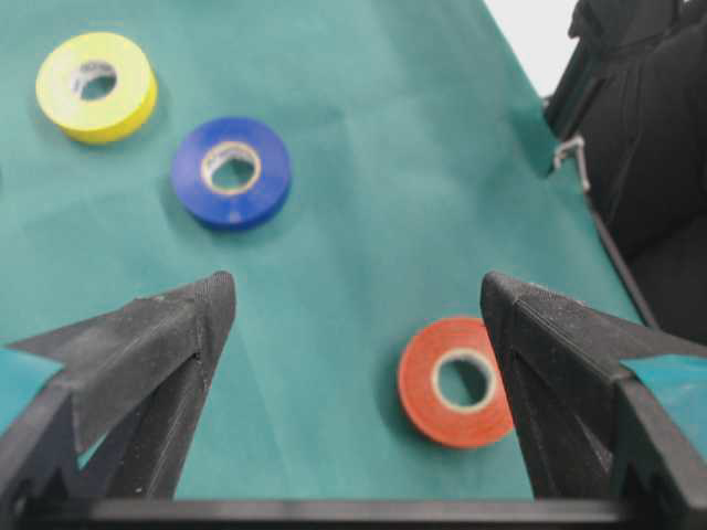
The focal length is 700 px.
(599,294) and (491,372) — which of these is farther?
(599,294)

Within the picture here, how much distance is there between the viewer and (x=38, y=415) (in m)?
0.090

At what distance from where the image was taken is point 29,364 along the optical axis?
3.95 inches

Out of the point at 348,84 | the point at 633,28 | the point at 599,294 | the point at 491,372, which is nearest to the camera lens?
the point at 633,28

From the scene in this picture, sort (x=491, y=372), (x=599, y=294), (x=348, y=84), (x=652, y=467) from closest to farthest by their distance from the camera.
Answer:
(x=652, y=467)
(x=491, y=372)
(x=599, y=294)
(x=348, y=84)

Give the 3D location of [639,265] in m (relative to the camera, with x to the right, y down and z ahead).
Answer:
(0.344, 0.002, 0.830)

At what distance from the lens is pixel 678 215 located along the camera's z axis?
2.681ft

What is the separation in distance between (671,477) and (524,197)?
398mm

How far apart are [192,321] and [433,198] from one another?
343 mm

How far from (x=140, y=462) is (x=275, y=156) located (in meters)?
0.346

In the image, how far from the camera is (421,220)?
1.506 ft

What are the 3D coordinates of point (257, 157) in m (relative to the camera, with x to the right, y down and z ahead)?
(-0.059, -0.069, 0.456)

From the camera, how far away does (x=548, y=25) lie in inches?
21.23

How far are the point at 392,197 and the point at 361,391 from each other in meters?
0.131

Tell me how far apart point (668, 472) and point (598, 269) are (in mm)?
383

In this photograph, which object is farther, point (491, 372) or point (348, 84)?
point (348, 84)

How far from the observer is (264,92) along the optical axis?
19.38 inches

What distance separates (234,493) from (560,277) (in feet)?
0.784

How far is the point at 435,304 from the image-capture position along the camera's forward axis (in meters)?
0.440

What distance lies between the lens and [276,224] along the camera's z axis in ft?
1.501

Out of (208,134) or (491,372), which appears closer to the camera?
(491,372)

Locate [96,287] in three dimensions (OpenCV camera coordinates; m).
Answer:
(-0.159, 0.015, 0.442)

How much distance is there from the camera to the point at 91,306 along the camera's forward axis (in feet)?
1.436
